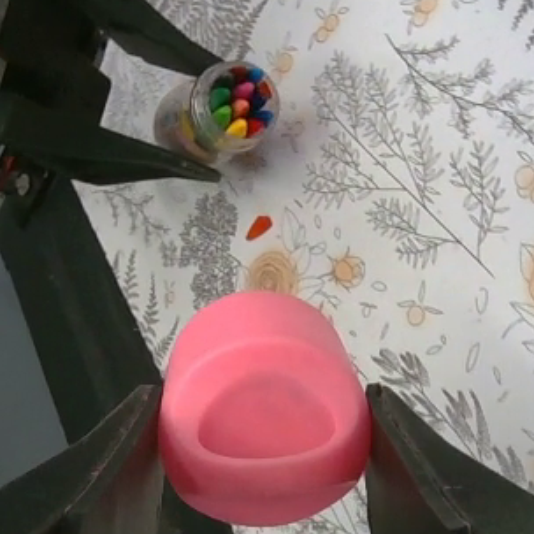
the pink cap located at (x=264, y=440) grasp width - 3.8 centimetres
